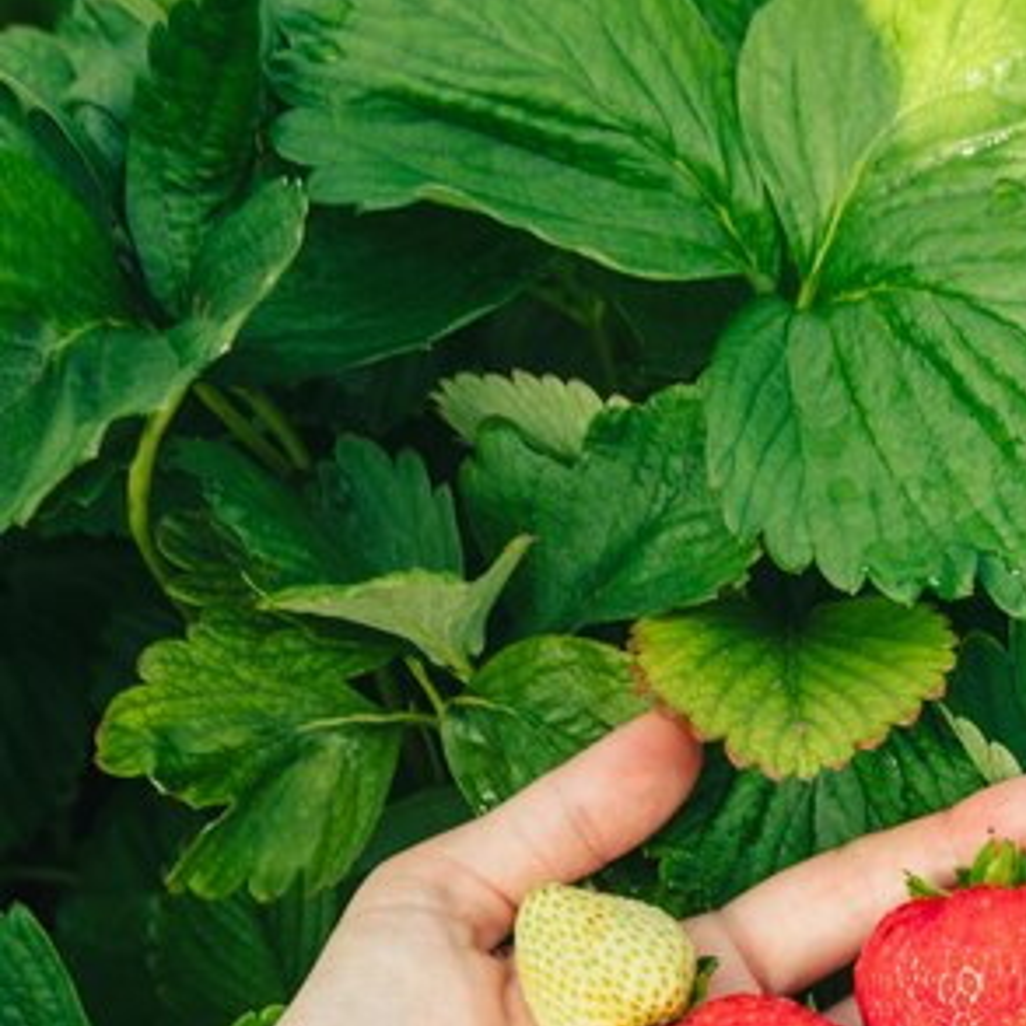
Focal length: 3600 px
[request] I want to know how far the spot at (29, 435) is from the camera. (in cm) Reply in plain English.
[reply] About 64.4 cm from the camera.
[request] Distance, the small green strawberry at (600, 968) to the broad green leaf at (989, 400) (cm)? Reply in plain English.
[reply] Somewhere around 12.4 cm.
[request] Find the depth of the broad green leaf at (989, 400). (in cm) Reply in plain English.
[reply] Depth: 64.4 cm.
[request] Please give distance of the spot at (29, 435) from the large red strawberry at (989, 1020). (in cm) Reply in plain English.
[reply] Just about 20.1 cm.
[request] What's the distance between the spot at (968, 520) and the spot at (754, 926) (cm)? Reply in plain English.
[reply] Roughly 8.2 cm in a straight line.
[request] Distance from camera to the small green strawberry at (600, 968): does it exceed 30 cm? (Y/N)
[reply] Y
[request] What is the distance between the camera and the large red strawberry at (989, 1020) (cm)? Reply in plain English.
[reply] Close to 60.0 cm.
